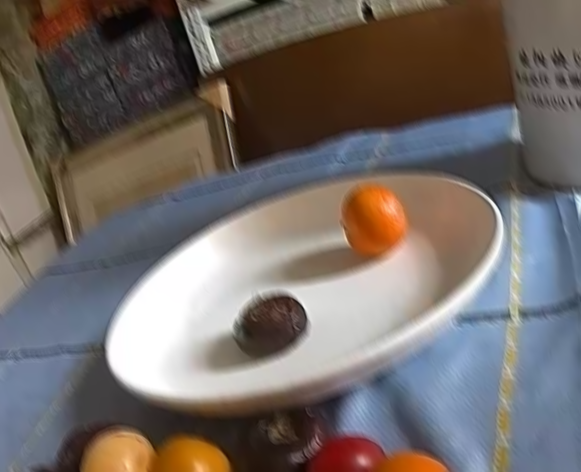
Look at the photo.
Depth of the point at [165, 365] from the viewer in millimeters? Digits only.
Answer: 304
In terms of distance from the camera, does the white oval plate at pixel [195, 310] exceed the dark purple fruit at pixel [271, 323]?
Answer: yes
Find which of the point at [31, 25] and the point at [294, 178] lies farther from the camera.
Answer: point at [31, 25]
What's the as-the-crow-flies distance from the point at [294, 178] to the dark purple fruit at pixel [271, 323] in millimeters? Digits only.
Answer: 355
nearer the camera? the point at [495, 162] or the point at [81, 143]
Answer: point at [495, 162]
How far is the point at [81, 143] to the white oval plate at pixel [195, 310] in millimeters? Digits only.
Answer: 1464
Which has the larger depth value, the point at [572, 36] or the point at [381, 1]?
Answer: point at [381, 1]
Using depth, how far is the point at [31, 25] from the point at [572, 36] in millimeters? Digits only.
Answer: 1730
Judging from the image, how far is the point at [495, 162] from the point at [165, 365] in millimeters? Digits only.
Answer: 336
